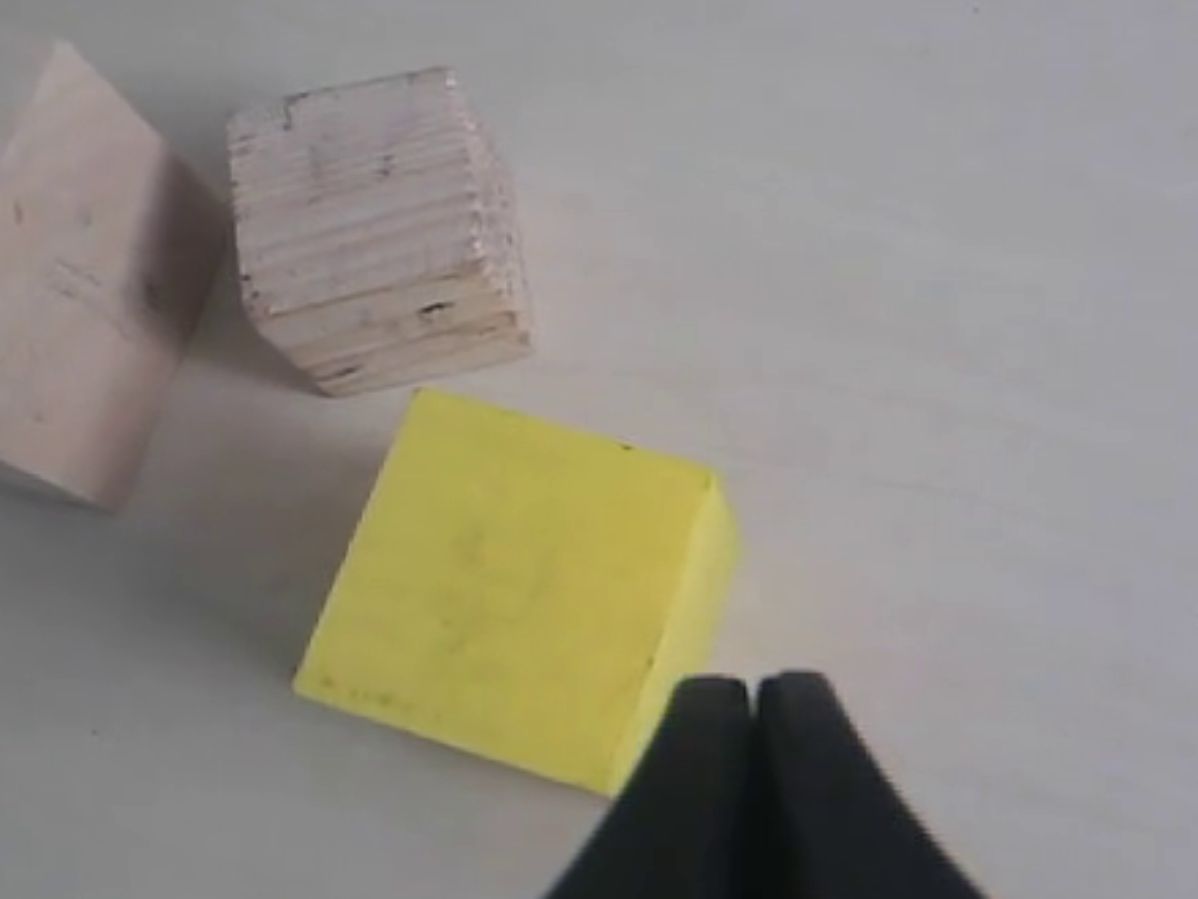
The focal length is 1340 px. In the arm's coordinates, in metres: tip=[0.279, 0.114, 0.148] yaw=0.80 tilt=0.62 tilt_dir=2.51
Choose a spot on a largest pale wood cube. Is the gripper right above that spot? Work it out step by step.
Largest pale wood cube: pixel (47, 249)
Going straight down, the gripper lands at: (803, 760)
Error right in the image ≈ -0.148 m
Error up in the image ≈ 0.095 m
Image right, in the arm's axes = (cos(yaw), sin(yaw)) = (cos(0.80), sin(0.80)) = (0.697, 0.717)
Image up, in the arm's axes = (-sin(yaw), cos(yaw)) = (-0.717, 0.697)
Move = error right × image right + error up × image up = -0.148 × (0.697, 0.717) + 0.095 × (-0.717, 0.697) = (-0.171, -0.040) m
Goal = tip + move = (0.279, 0.114) + (-0.171, -0.040) = (0.108, 0.074) m
Length of the move = √((-0.171)² + (-0.040)²) = 0.176 m
Lined up (within 0.02 m)? 0.176 ≥ 0.02, so no
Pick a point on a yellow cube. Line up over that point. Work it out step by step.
Yellow cube: pixel (532, 584)
Going straight down, the gripper lands at: (803, 760)
Error right in the image ≈ -0.046 m
Error up in the image ≈ 0.029 m
Image right, in the arm's axes = (cos(yaw), sin(yaw)) = (cos(0.80), sin(0.80)) = (0.697, 0.717)
Image up, in the arm's axes = (-sin(yaw), cos(yaw)) = (-0.717, 0.697)
Move = error right × image right + error up × image up = -0.046 × (0.697, 0.717) + 0.029 × (-0.717, 0.697) = (-0.053, -0.013) m
Goal = tip + move = (0.279, 0.114) + (-0.053, -0.013) = (0.226, 0.101) m
Length of the move = √((-0.053)² + (-0.013)²) = 0.055 m
Lined up to begin with (within 0.02 m)? 0.055 ≥ 0.02, so no
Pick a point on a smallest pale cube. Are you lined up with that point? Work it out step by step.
Smallest pale cube: pixel (374, 208)
Going straight down, the gripper lands at: (803, 760)
Error right in the image ≈ -0.088 m
Error up in the image ≈ 0.107 m
Image right, in the arm's axes = (cos(yaw), sin(yaw)) = (cos(0.80), sin(0.80)) = (0.697, 0.717)
Image up, in the arm's axes = (-sin(yaw), cos(yaw)) = (-0.717, 0.697)
Move = error right × image right + error up × image up = -0.088 × (0.697, 0.717) + 0.107 × (-0.717, 0.697) = (-0.138, 0.011) m
Goal = tip + move = (0.279, 0.114) + (-0.138, 0.011) = (0.141, 0.125) m
Length of the move = √((-0.138)² + 0.011²) = 0.138 m
Lined up (within 0.02 m)? 0.138 ≥ 0.02, so no
